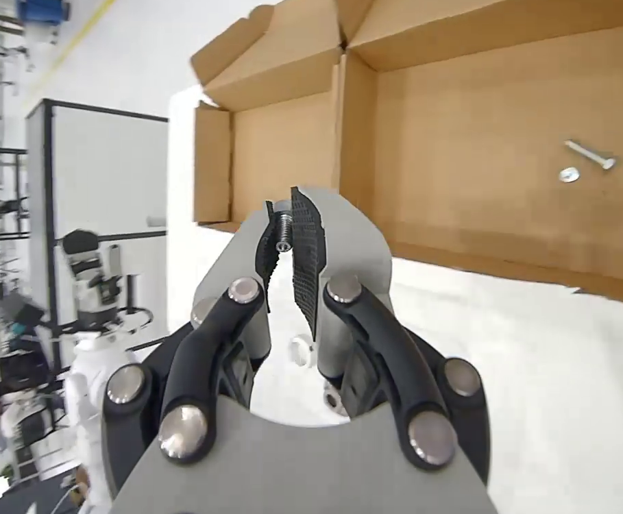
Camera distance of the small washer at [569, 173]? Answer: The small washer at [569, 173] is at a depth of 0.262m.
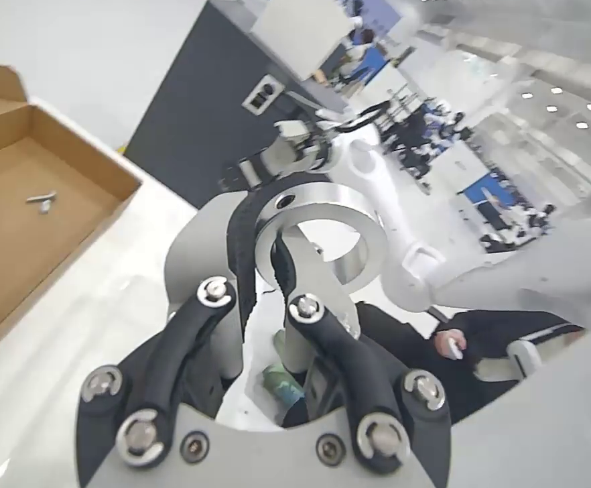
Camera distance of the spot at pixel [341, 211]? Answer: The spot at pixel [341, 211] is at a depth of 0.120m.
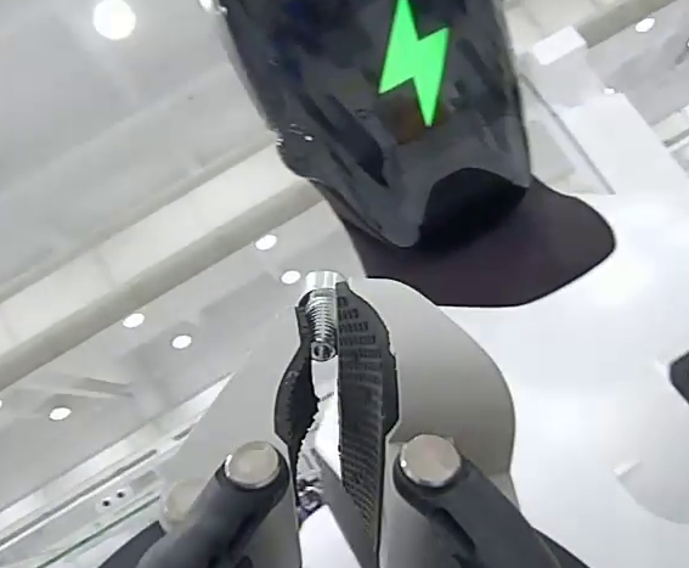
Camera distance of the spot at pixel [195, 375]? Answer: The spot at pixel [195, 375] is at a depth of 6.584m.
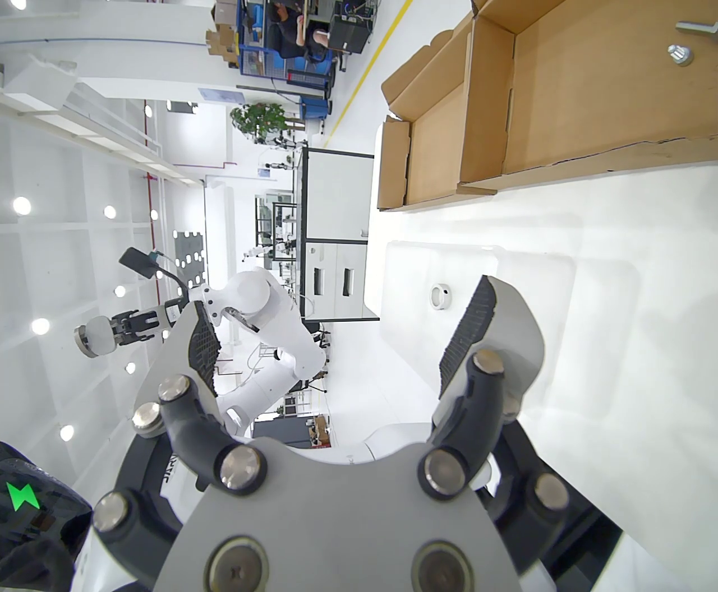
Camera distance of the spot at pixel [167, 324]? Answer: The spot at pixel [167, 324] is at a depth of 0.423m.
